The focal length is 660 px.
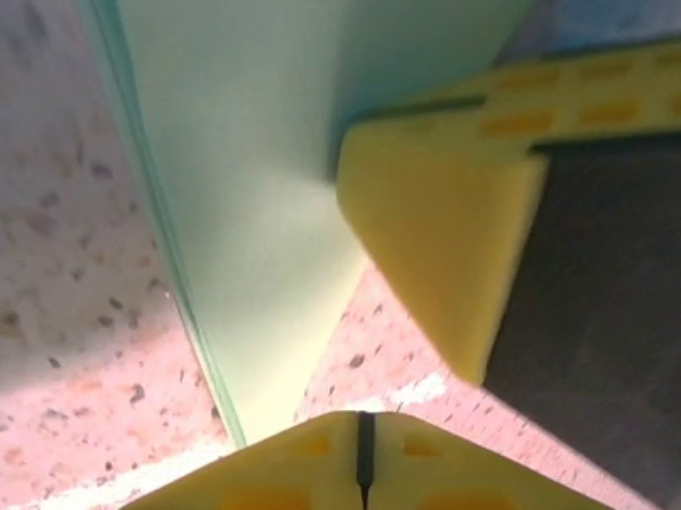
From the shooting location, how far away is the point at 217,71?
0.09 metres

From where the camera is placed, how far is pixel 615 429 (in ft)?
0.29

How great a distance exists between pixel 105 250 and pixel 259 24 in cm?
3.8

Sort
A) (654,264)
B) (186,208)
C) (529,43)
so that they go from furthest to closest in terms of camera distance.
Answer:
(529,43) > (186,208) > (654,264)

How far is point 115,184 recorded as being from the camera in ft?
0.29

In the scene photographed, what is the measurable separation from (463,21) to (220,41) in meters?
0.04

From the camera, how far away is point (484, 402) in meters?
0.17

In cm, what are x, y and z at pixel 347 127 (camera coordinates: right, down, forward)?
(0.1, -2.1, 10.6)

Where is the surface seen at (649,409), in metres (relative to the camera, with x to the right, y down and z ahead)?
(0.040, 0.020, 0.084)

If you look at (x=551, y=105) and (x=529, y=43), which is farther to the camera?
(x=529, y=43)

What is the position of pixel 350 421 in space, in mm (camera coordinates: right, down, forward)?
(1, 21, 87)

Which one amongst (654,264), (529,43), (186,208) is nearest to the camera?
(654,264)

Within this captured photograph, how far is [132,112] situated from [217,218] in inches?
0.85

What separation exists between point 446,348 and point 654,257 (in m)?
0.03

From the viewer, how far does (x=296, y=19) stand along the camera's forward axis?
0.09 m

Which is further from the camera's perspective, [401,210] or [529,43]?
[529,43]

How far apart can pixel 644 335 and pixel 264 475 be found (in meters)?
0.05

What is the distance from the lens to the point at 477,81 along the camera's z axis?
10.9cm

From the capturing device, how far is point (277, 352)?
0.402 ft

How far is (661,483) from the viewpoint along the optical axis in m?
0.09

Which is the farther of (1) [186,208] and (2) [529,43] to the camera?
(2) [529,43]

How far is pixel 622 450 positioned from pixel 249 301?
2.41 inches

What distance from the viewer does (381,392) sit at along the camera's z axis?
0.15m
